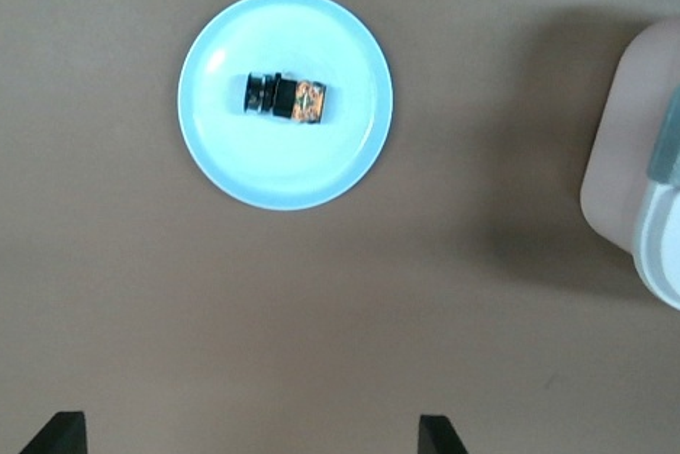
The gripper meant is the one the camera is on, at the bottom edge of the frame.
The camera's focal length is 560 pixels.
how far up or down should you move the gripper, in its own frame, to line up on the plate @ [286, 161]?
up: 9.5 cm

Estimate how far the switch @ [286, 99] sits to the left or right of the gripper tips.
right: 0.9 cm

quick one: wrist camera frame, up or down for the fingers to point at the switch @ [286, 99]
up

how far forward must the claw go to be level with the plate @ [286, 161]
35.9 cm

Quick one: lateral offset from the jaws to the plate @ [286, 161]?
right: 0.9 cm

